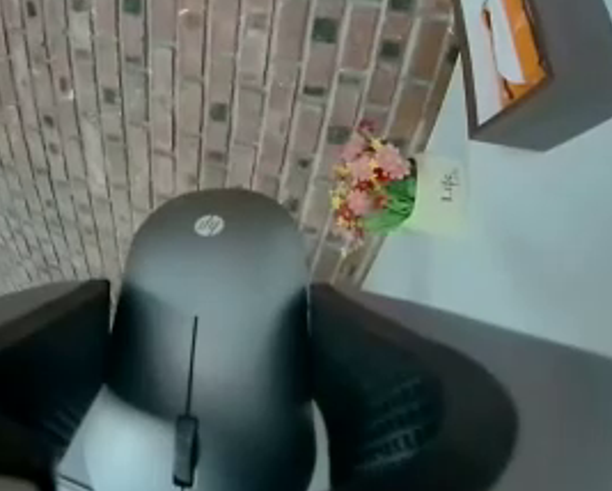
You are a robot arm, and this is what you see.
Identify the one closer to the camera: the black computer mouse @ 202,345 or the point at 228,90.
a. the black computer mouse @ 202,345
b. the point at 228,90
a
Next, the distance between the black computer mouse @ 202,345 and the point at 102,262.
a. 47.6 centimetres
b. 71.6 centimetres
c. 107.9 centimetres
c
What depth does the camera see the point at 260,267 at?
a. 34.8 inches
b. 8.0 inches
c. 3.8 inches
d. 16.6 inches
c
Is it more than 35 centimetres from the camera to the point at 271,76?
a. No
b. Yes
b
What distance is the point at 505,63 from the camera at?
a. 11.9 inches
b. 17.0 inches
a
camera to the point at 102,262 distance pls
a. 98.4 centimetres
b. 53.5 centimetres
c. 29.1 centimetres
a
